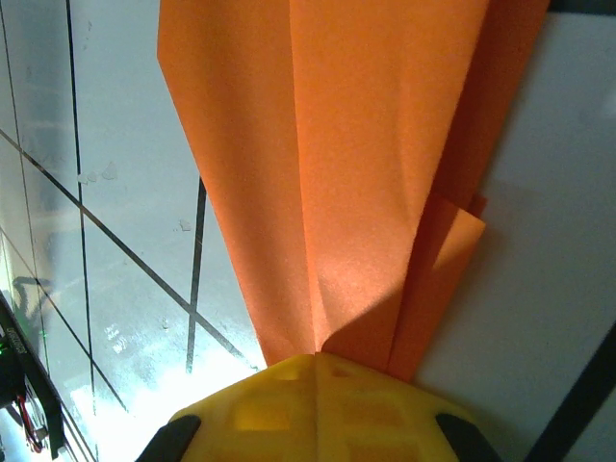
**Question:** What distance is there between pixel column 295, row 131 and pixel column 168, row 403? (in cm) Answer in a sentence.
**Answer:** That's roughly 13.8 centimeters.

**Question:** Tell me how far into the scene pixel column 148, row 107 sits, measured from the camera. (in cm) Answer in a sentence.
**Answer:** It's 12.5 centimeters away.

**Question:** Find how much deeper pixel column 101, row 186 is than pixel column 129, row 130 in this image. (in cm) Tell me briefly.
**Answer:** By about 2.7 centimeters.

